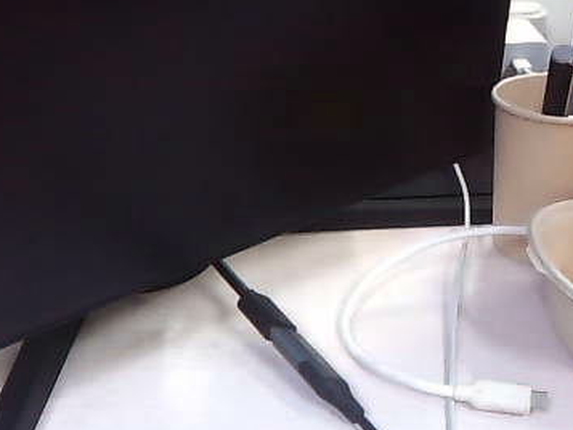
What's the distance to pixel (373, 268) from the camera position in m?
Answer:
around 0.416 m
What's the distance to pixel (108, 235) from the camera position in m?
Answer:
around 0.303 m
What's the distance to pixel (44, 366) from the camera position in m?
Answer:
around 0.347 m
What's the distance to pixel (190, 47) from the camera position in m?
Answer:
around 0.290 m
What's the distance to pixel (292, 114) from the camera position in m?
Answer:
around 0.337 m
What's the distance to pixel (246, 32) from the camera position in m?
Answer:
around 0.304 m
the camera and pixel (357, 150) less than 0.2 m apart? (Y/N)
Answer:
N
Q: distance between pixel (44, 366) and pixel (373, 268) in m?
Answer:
around 0.185 m
